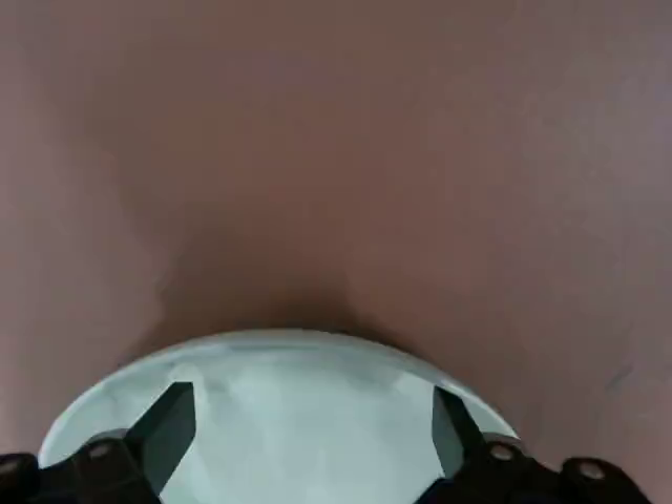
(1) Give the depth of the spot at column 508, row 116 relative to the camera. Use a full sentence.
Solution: The spot at column 508, row 116 appears at a camera distance of 4.5 inches.
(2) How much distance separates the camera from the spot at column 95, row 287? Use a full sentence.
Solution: The spot at column 95, row 287 is at a depth of 5.6 inches.
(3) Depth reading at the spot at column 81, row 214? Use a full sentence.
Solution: Relative to the camera, the spot at column 81, row 214 sits at a depth of 5.1 inches.
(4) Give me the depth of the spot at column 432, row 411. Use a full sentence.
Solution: From the lens, the spot at column 432, row 411 is about 6.1 inches away.
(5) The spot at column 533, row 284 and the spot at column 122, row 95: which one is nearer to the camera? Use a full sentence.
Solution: Between the spot at column 533, row 284 and the spot at column 122, row 95, the one more in the foreground is the spot at column 122, row 95.
